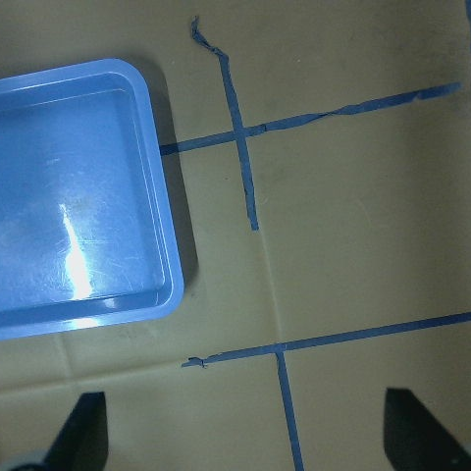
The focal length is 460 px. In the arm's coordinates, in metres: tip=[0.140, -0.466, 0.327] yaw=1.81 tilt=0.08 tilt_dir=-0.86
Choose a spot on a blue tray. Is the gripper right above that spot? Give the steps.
Blue tray: pixel (33, 230)
Spot straight below the gripper: (242, 243)
Offset right in the image ≈ -0.228 m
Offset up in the image ≈ 0.019 m
Image right, in the arm's axes = (cos(yaw), sin(yaw)) = (cos(1.81), sin(1.81)) = (-0.237, 0.972)
Image up, in the arm's axes = (-sin(yaw), cos(yaw)) = (-0.972, -0.237)
Move = offset right × image right + offset up × image up = -0.228 × (-0.237, 0.972) + 0.019 × (-0.972, -0.237) = (0.036, -0.226) m
Target = tip + move = (0.140, -0.466) + (0.036, -0.226) = (0.176, -0.692) m
Distance to move = √(0.036² + (-0.226)²) = 0.229 m
Lined up (within 0.02 m)? 0.229 ≥ 0.02, so no
